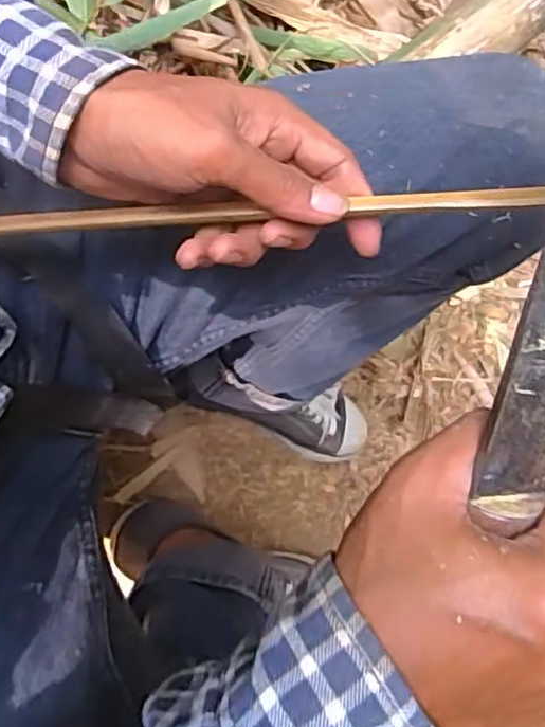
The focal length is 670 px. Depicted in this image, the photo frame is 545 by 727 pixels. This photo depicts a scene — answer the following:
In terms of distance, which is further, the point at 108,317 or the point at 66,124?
the point at 108,317

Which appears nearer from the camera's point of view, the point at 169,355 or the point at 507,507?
the point at 507,507

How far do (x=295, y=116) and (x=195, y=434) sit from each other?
479mm

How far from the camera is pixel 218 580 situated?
1.901 ft

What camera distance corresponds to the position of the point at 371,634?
241 mm

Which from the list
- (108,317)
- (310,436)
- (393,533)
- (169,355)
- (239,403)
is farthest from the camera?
(310,436)

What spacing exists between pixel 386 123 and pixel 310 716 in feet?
0.887

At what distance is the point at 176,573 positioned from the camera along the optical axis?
1.911 feet

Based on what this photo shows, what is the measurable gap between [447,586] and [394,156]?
223 mm

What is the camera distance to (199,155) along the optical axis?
0.248 meters

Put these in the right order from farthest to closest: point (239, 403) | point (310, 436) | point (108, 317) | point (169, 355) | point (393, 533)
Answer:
1. point (310, 436)
2. point (239, 403)
3. point (169, 355)
4. point (108, 317)
5. point (393, 533)

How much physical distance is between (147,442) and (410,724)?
47.2 cm

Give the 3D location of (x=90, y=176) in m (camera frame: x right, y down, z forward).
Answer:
(-0.077, -0.080, 0.281)

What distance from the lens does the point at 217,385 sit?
0.656 metres

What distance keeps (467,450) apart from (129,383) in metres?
0.240

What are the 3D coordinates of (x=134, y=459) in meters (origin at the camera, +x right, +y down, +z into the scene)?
(-0.126, 0.082, 0.677)

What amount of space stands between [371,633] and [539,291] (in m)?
0.124

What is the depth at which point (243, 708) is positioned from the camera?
0.812 feet

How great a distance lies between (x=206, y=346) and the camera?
440 millimetres

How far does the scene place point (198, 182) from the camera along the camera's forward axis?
10.09 inches

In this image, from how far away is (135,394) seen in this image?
17.39 inches

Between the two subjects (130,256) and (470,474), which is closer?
(470,474)

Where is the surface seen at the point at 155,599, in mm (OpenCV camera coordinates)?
(-87, 172, 577)
